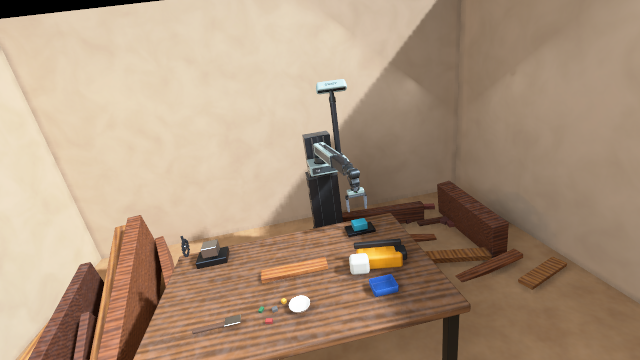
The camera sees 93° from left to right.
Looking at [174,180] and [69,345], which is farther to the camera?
[174,180]

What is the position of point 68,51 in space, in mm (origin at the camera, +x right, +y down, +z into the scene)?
(-2510, -1282, 3022)

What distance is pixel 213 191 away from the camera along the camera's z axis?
376.2 cm

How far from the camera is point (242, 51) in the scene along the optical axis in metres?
3.285

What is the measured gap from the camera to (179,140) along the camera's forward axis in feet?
11.444

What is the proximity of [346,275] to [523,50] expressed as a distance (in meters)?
2.657

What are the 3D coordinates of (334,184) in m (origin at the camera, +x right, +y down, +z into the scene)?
(0.141, 0.044, 2.949)

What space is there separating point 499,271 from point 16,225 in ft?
14.281

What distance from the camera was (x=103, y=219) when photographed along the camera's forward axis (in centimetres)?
364.9

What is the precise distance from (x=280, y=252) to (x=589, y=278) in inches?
99.86

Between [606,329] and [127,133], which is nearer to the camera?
[606,329]

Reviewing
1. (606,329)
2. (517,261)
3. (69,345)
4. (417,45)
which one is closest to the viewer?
(606,329)

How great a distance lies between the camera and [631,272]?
2.221m

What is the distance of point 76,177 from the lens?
3.436m

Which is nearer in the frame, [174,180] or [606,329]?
[606,329]

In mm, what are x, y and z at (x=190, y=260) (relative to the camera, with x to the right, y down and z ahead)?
(-899, 559, 2101)

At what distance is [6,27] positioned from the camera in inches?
113.22

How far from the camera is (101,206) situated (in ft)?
11.788

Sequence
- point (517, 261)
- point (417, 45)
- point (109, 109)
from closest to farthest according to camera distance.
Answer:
point (517, 261)
point (109, 109)
point (417, 45)

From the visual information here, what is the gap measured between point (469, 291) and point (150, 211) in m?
3.573

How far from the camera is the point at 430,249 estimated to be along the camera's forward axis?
3114mm

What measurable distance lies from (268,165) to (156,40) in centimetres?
175.6

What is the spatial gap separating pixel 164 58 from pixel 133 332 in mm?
2595
